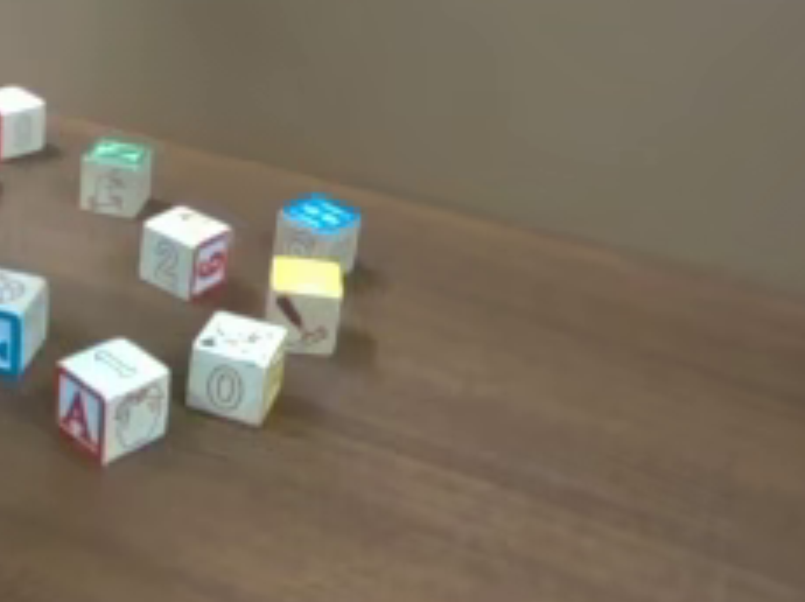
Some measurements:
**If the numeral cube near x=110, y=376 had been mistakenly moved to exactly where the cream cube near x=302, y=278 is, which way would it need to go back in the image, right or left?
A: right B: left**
B

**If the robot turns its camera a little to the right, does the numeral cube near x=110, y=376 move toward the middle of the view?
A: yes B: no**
B

